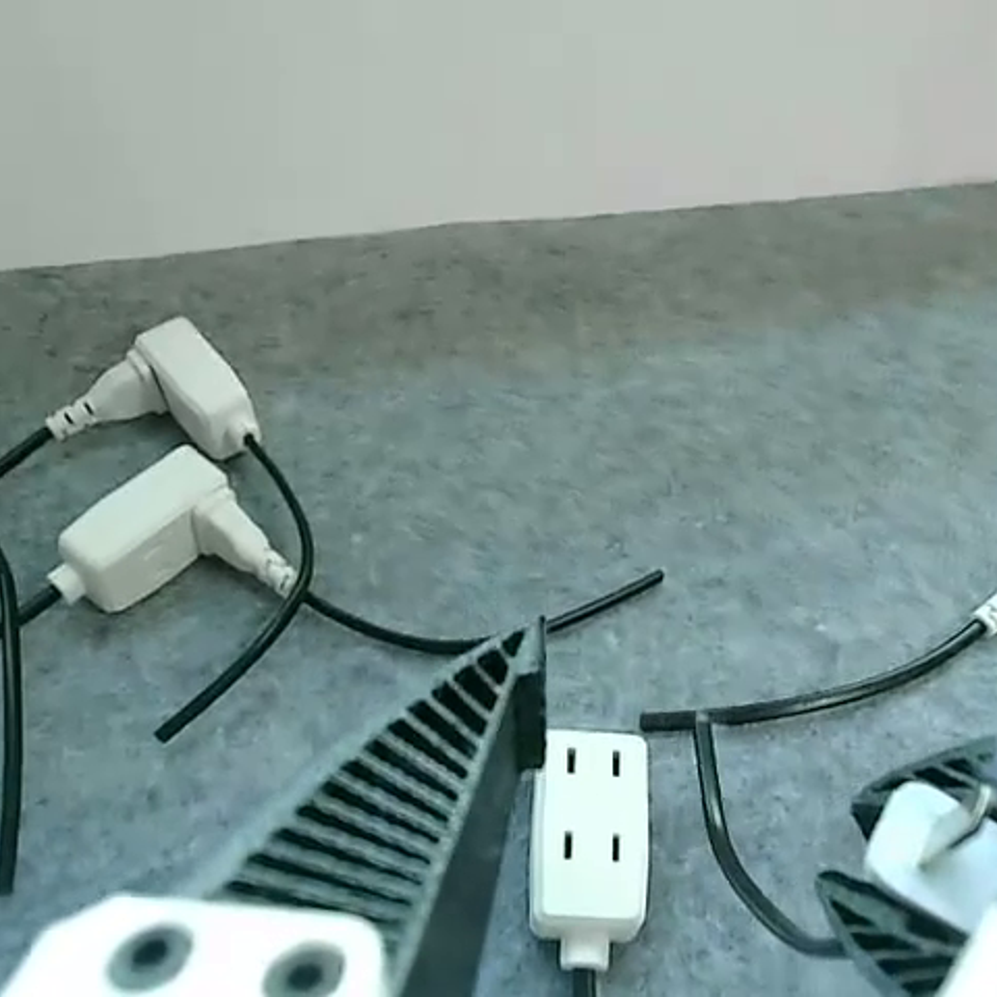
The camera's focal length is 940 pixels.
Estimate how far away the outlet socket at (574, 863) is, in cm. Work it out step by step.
Real size ≈ 3.2 cm
Edges: (528, 863), (649, 863)
Apparent size = 649 - 528 = 121 px
Depth = focal length * real size / apparent size = 940 * 3.2 / 121 = 24.9 cm
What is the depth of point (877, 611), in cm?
32.8
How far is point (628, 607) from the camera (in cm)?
32.0
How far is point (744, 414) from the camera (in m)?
0.384
